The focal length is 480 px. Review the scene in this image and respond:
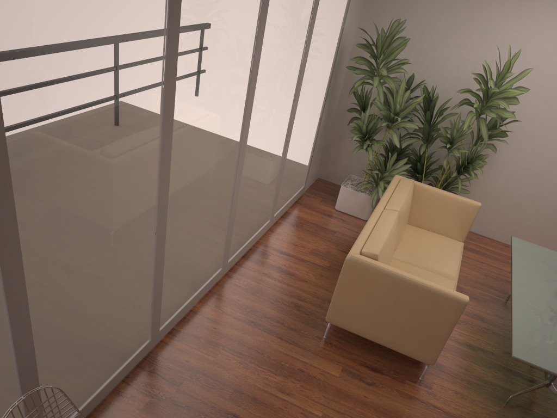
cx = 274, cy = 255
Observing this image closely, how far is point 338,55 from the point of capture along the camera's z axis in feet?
16.5

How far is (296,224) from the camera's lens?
17.1 ft

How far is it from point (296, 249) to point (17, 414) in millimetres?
3034

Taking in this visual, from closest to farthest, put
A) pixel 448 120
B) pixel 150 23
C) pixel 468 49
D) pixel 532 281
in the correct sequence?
pixel 150 23
pixel 532 281
pixel 468 49
pixel 448 120

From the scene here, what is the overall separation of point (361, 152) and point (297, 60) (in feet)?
7.25

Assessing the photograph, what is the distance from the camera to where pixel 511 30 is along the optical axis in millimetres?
4760

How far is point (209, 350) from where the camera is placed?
3.47 m

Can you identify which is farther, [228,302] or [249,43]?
[228,302]

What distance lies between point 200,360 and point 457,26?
4.20m

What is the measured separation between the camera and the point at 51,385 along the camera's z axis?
94.4 inches

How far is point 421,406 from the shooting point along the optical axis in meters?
3.40

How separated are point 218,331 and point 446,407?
1.75 meters

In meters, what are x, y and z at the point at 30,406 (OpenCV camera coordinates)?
(-1.16, 0.72, 2.28)

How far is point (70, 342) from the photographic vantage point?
241 cm

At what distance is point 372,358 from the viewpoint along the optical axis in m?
3.72

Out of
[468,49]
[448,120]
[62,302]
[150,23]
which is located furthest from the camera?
[448,120]

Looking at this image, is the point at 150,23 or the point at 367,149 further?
the point at 367,149

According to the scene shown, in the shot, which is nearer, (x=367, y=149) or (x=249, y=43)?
(x=249, y=43)

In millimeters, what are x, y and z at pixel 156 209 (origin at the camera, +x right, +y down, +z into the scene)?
(-667, -262, 2712)

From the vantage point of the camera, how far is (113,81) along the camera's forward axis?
2.00m

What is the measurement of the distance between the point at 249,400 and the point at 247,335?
23.8 inches

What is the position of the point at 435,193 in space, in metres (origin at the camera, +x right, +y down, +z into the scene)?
(1.56, -0.60, 4.64)

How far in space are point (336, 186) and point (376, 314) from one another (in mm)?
3012
